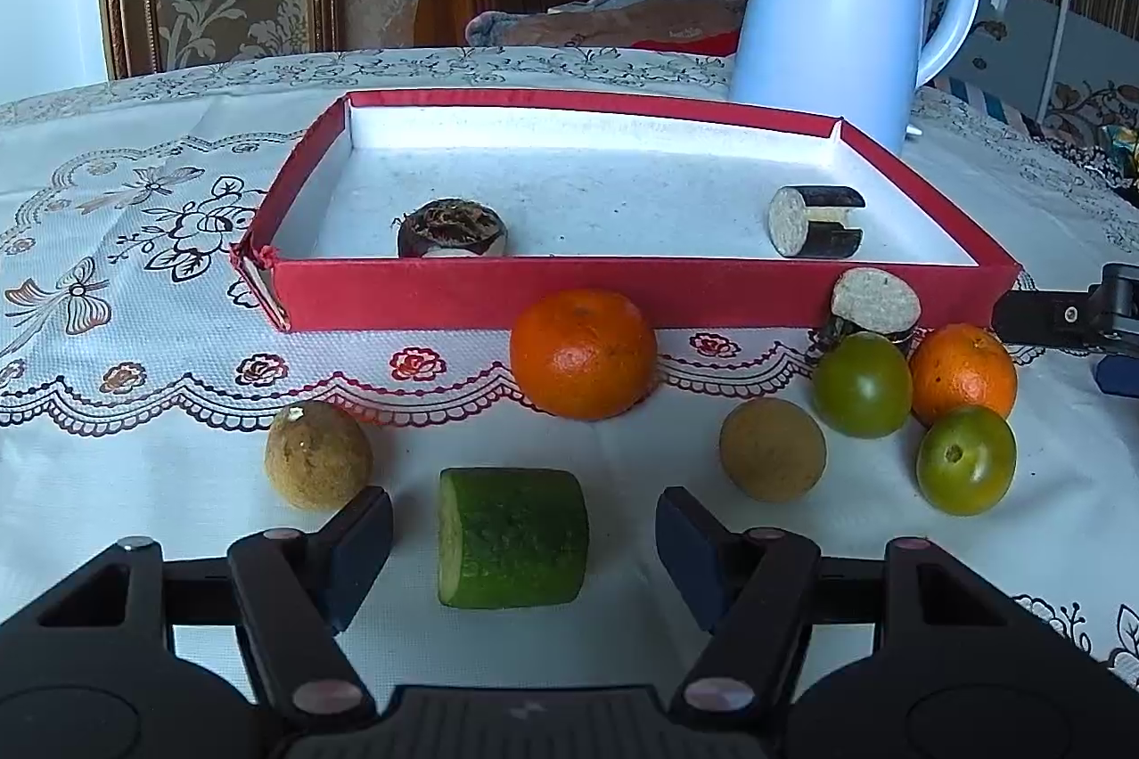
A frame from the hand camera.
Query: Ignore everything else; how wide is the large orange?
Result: 0.044 meters
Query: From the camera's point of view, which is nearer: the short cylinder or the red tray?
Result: the red tray
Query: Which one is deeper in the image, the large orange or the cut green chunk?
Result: the large orange
